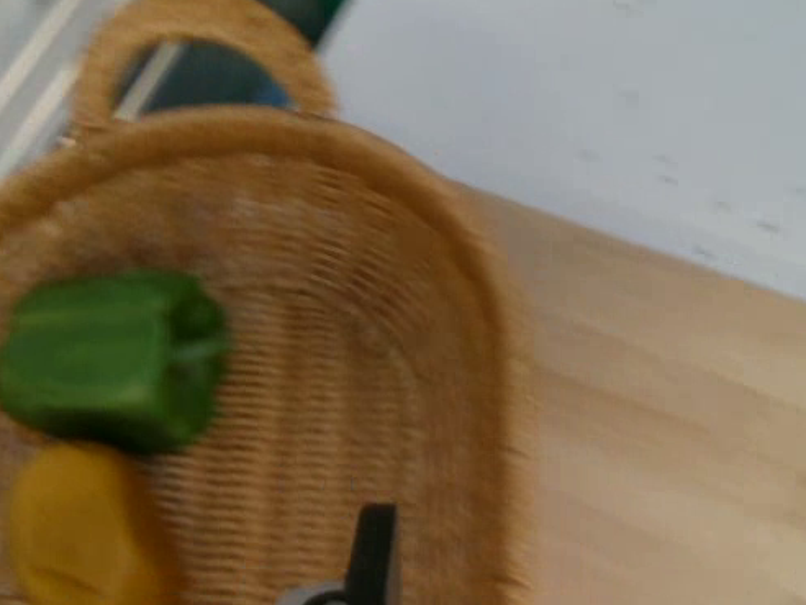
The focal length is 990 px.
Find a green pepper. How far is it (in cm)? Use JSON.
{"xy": [110, 359], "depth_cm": 37.1}
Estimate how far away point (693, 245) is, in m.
0.454
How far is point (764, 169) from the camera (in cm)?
46.5
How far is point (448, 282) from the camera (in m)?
0.391
